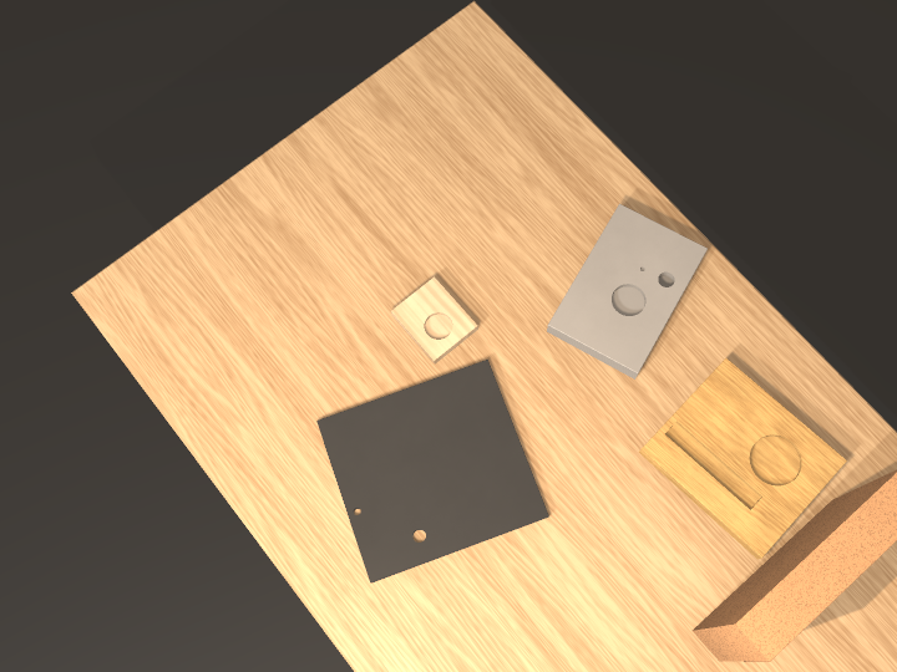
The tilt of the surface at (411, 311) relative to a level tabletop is 0 deg.
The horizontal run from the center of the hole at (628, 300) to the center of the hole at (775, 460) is 20.0cm.
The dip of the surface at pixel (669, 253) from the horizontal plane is 0 deg.
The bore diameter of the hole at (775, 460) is 4.7cm.
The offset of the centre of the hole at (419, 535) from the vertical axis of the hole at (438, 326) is 20.0cm.
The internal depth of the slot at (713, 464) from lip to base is 0.7cm.
